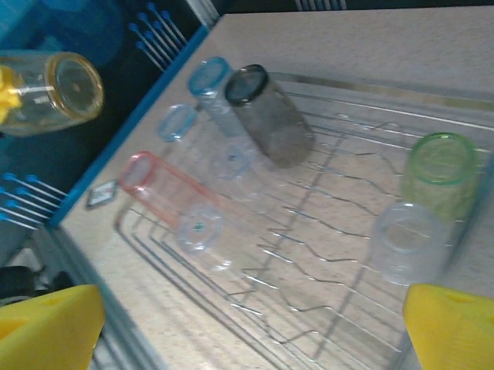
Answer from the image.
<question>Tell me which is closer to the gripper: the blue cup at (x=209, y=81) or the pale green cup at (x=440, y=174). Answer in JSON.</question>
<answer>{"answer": "pale green cup"}</answer>
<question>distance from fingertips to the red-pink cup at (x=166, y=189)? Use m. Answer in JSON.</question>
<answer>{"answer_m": 0.325}</answer>
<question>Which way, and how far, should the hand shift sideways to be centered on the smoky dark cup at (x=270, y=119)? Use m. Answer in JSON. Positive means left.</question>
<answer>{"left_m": -0.025}</answer>
